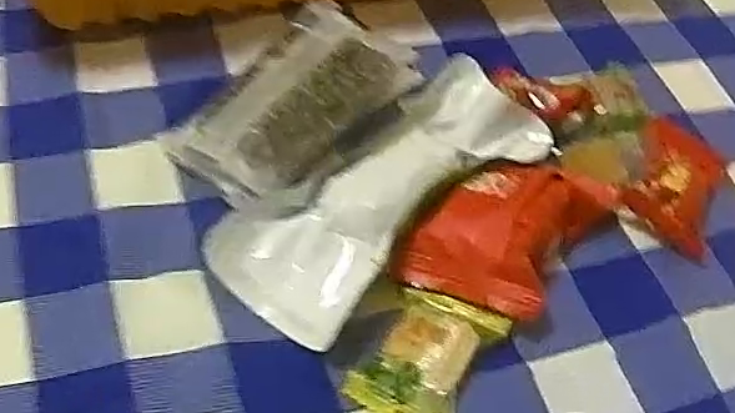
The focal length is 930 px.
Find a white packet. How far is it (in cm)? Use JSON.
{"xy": [300, 270], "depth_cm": 26.6}
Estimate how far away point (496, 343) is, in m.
0.270
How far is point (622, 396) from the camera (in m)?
0.263
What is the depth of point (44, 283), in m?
0.261
